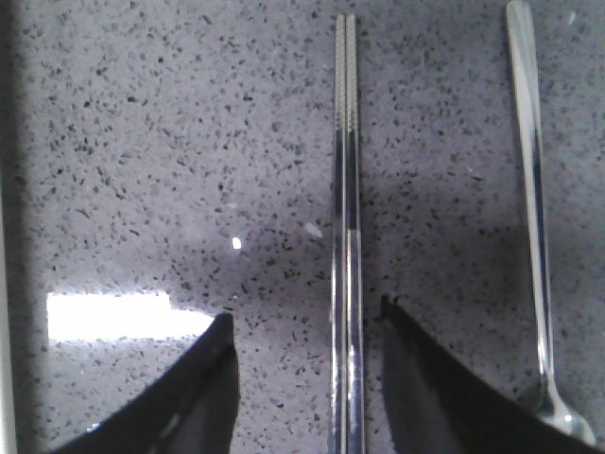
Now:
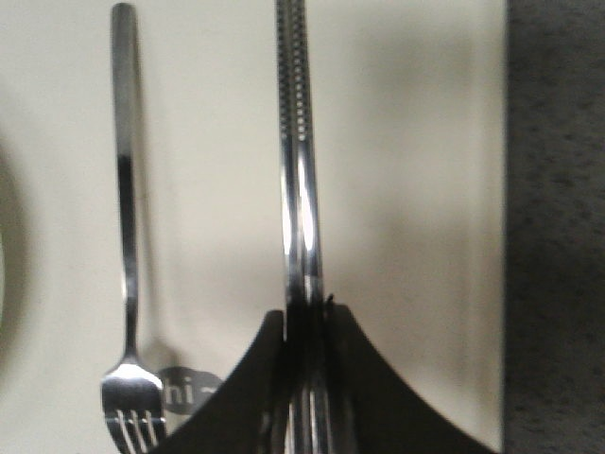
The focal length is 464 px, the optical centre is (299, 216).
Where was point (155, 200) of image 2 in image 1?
out of view
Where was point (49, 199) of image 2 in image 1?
out of view
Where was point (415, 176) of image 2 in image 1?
out of view
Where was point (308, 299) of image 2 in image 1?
moved
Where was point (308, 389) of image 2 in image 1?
on the gripper
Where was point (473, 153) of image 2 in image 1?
out of view
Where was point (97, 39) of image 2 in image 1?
out of view
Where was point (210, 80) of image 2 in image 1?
out of view
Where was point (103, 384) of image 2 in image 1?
out of view
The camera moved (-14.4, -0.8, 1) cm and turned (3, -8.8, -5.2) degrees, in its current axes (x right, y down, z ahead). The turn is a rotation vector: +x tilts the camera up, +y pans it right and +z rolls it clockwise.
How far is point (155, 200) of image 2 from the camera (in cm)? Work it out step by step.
Match in image 1: out of view, so can't triangulate
Estimated depth ≈ 18.6 cm
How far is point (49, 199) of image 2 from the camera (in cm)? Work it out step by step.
Match in image 1: out of view, so can't triangulate
Estimated depth ≈ 19.2 cm
